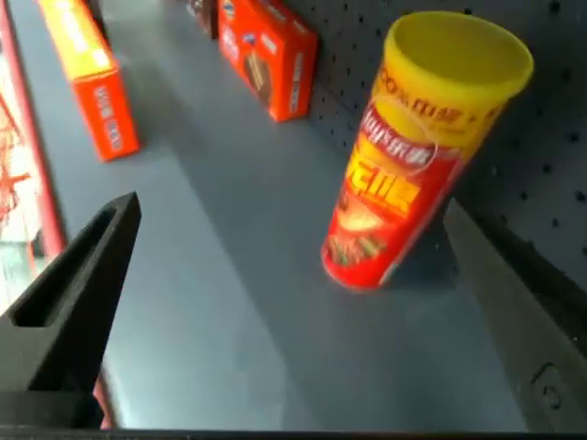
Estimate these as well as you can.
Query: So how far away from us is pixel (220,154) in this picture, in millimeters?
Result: Estimated at 431 mm.
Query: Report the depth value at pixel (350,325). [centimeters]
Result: It's about 34.1 cm away.
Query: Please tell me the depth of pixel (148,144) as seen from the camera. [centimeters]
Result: Maybe 42.4 cm.
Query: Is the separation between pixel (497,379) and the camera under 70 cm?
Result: yes
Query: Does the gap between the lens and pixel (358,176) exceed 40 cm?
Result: no
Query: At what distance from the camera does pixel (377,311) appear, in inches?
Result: I'd estimate 13.8 in.
